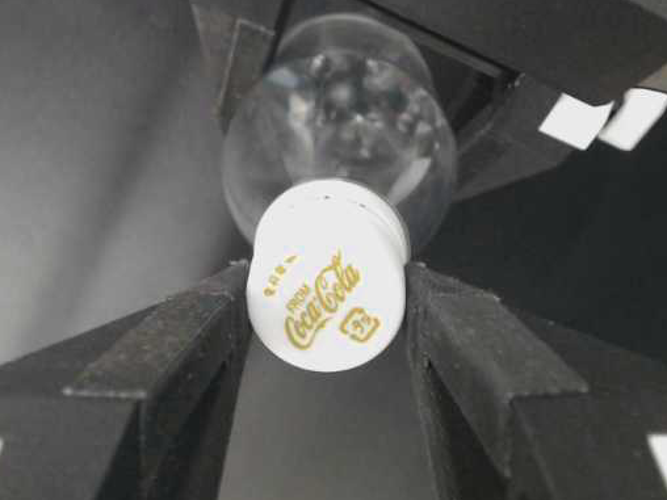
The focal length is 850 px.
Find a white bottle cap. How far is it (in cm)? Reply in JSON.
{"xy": [326, 294], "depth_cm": 15.5}
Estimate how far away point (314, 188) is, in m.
0.17
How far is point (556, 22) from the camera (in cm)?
12.9
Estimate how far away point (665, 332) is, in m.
0.37
